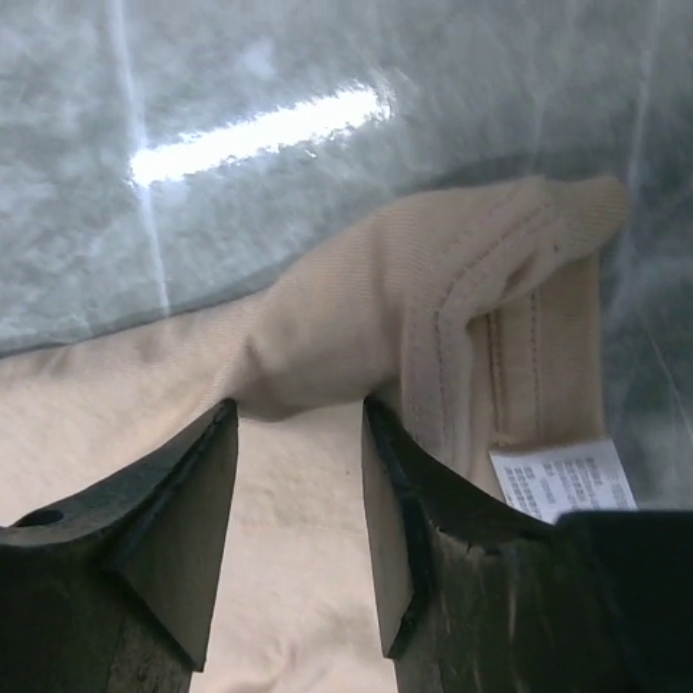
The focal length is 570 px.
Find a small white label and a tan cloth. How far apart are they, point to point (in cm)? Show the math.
Small white label: at (552, 482), depth ≈ 14.2 cm
Tan cloth: at (387, 311), depth ≈ 13.1 cm
Offset across the image ≈ 6.0 cm
Depth offset = 14.2 - 13.1 = 1.1 cm
Distance = √(offset across the image² + depth offset²) = √(6.0² + 1.1²) = 6.1 cm
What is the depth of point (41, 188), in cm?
16.2
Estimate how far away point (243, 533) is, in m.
0.195
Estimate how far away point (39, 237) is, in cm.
17.1
